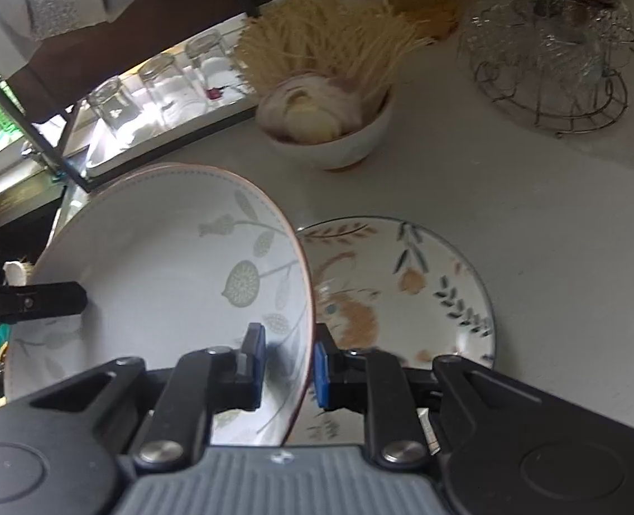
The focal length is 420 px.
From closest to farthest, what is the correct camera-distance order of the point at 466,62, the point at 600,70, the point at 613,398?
1. the point at 613,398
2. the point at 600,70
3. the point at 466,62

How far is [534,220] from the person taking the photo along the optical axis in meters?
0.285

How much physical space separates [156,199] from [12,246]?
562 mm

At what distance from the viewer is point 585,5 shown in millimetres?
213

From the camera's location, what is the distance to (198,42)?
0.417m

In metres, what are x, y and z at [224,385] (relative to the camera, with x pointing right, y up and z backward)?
(-0.021, -0.030, -0.092)

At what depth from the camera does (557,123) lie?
1.052ft

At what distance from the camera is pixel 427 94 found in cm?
38.7

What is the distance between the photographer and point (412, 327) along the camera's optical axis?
26.5 cm

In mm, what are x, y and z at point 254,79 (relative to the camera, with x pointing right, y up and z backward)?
(-52, 154, -332)

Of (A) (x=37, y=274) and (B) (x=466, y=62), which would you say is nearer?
(A) (x=37, y=274)

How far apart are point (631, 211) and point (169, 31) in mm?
501

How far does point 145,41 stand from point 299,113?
0.883 feet

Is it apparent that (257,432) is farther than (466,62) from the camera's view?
No

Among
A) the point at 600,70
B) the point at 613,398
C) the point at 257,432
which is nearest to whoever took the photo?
the point at 257,432

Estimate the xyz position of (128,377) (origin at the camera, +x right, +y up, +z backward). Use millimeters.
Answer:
(-39, -26, -78)

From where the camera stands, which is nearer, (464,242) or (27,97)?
(464,242)

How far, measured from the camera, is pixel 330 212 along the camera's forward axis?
1.125 feet

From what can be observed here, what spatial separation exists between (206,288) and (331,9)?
27.2 cm

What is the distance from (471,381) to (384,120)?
0.850 ft

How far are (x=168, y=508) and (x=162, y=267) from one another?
0.159 meters

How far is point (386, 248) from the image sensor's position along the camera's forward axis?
291mm

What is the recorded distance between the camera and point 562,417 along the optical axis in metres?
0.061
